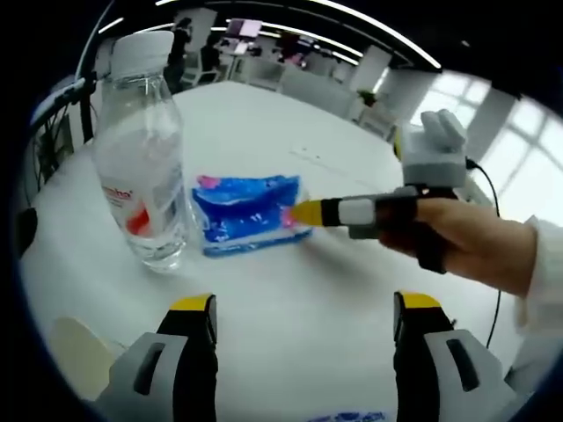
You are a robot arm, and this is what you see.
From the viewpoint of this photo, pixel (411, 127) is 15 centimeters away.
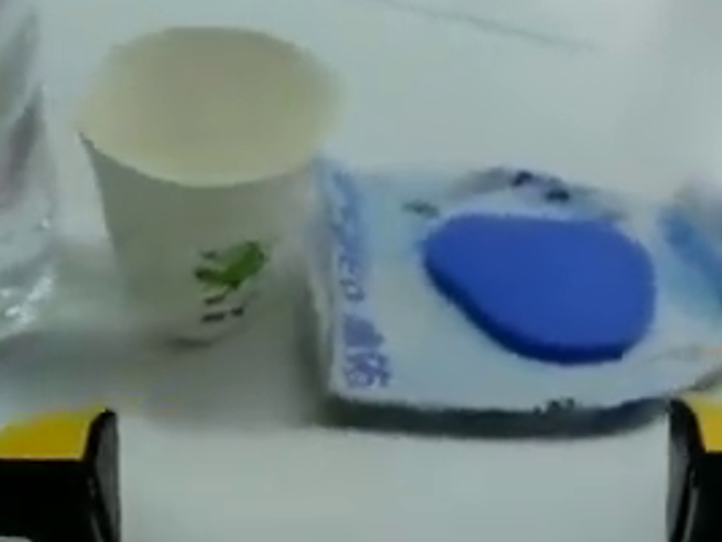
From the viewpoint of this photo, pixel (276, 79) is 16 centimeters away.
